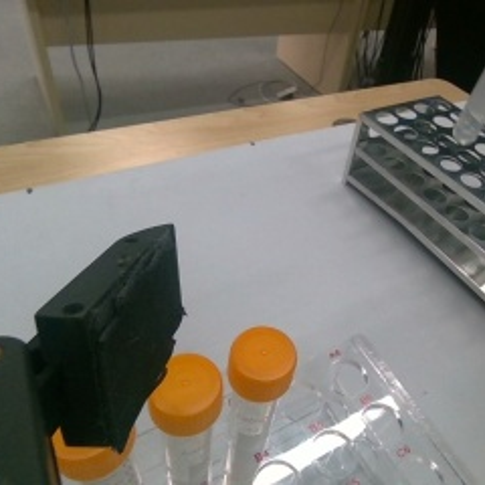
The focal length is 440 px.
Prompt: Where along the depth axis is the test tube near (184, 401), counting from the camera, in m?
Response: About 0.118 metres from the camera.

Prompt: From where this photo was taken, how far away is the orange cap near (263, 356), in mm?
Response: About 134 millimetres.

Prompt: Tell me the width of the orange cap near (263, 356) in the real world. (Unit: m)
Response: About 0.020 metres.

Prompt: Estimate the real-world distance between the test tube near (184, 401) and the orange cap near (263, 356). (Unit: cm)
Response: It comes to 2.7 centimetres.

